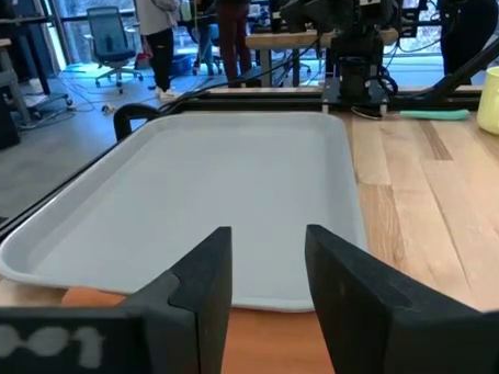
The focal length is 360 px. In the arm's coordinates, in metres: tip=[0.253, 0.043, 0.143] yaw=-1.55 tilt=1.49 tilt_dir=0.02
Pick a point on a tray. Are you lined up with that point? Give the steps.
Tray: at (214, 193)
Where the gripper would land, going straight down: below the picture
Offset right in the picture ~ -0.051 m
Offset up in the picture ~ 0.308 m
Picture right, in the arm's axes = (cos(yaw), sin(yaw)) = (cos(-1.55), sin(-1.55)) = (0.021, -1.000)
Picture up, in the arm's axes = (-sin(yaw), cos(yaw)) = (1.000, 0.021)
Move = offset right * picture right + offset up * picture up = -0.051 * (0.021, -1.000) + 0.308 * (1.000, 0.021) = (0.307, 0.057) m
Goal = tip + move = (0.253, 0.043) + (0.307, 0.057) = (0.560, 0.100) m
Length of the move = sqrt(0.307**2 + 0.057**2) = 0.312 m
Lined up (within 0.02 m)? 0.312 >= 0.02, so no
